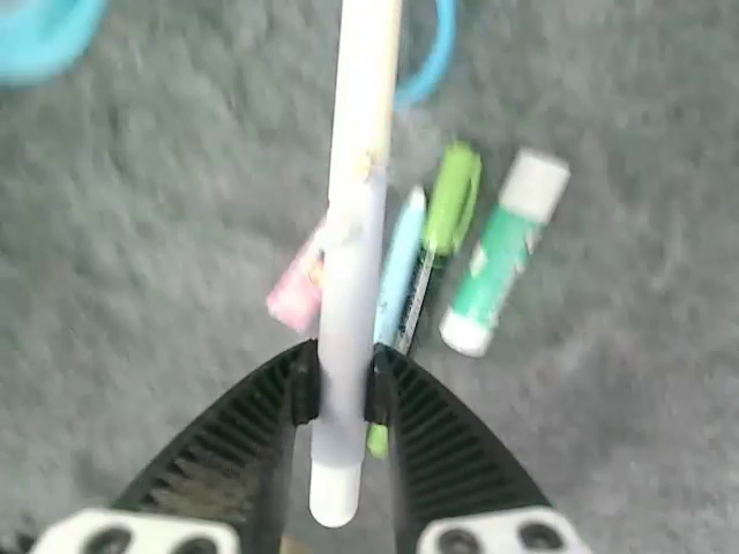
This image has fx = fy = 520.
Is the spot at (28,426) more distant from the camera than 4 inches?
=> Yes
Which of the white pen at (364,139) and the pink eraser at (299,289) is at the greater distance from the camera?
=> That's the pink eraser.
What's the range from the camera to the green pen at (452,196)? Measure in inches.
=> Looks like 7.9 inches.
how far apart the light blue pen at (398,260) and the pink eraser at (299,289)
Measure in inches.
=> Looks like 1.6 inches.
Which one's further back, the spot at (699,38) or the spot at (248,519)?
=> It's the spot at (699,38).
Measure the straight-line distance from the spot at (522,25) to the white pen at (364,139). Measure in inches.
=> Around 4.5 inches.
